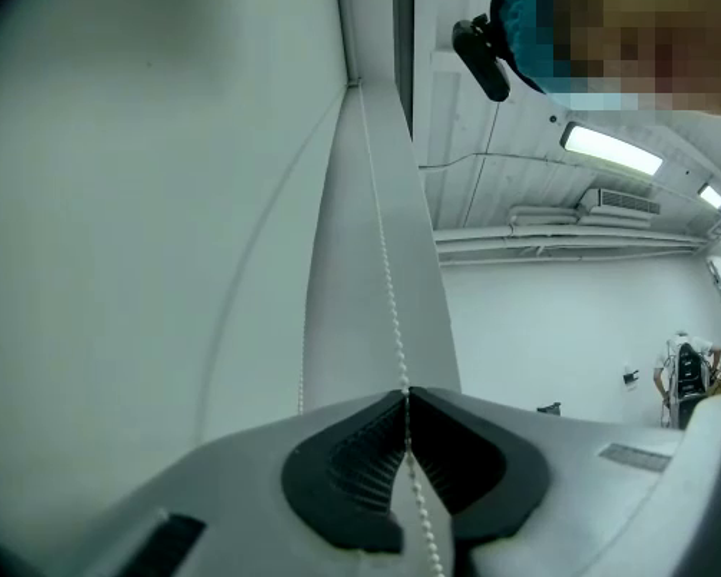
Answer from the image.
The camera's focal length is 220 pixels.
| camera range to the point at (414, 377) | 0.22 meters |
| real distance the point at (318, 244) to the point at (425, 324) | 0.20 meters |
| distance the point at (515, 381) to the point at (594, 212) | 1.83 meters |
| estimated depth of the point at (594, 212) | 1.30 meters |
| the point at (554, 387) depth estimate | 1.26 meters |
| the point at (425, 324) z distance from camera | 0.25 meters |
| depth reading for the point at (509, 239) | 1.59 meters |
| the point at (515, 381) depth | 1.38 meters |
